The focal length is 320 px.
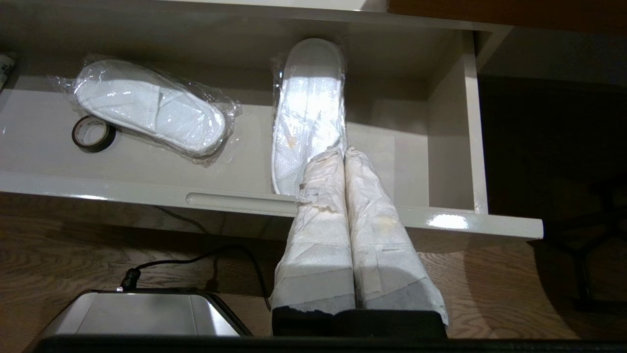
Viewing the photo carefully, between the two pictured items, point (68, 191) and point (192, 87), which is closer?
point (68, 191)

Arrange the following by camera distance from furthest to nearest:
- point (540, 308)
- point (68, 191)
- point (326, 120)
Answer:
point (540, 308) → point (326, 120) → point (68, 191)

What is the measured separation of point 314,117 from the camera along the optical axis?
16.85 inches

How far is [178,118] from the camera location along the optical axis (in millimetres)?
477

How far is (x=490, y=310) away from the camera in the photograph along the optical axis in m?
0.768

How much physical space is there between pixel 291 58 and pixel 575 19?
325 millimetres

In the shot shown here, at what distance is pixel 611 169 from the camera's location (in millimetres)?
866

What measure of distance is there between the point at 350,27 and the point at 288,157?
0.605ft

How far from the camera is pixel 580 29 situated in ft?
1.095

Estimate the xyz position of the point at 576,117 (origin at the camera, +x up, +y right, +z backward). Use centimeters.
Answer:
(18.0, 76.4, -91.0)

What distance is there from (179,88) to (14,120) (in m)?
0.298

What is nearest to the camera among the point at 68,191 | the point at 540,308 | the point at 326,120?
the point at 68,191

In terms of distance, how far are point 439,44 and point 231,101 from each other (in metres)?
0.319

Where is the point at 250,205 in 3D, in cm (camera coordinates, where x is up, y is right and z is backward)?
(-2.1, -5.2, -25.7)

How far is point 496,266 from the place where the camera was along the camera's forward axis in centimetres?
79.4

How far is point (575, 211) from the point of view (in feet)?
2.747

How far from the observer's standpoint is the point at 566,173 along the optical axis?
2.829ft

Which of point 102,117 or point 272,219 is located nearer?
point 272,219

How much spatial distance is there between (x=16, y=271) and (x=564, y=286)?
141.8 centimetres

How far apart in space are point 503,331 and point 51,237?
1.199m

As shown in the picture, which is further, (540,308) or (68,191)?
(540,308)

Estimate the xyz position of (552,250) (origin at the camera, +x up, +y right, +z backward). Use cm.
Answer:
(-18.4, 61.8, -81.2)

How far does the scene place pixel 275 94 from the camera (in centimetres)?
46.1
